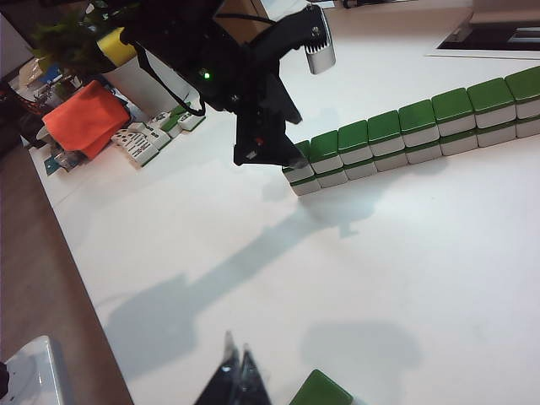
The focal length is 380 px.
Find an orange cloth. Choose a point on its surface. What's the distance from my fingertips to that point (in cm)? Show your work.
Where the fingertips would meet: pixel (238, 350), depth ≈ 9.6 cm
Orange cloth: pixel (83, 122), depth ≈ 85.9 cm
Ahead = object depth − fingertip depth = 85.9 − 9.6 = 76.3 cm
Right of the fingertips ≈ -41.8 cm
Down from the fingertips ≈ -21.2 cm
Total distance = √(ahead² + right² + down²) = √(76.3² + (-41.8)² + (-21.2)²) = 89.5 cm
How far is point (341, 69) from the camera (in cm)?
62.4
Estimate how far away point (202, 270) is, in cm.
44.9
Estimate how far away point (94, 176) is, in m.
0.811
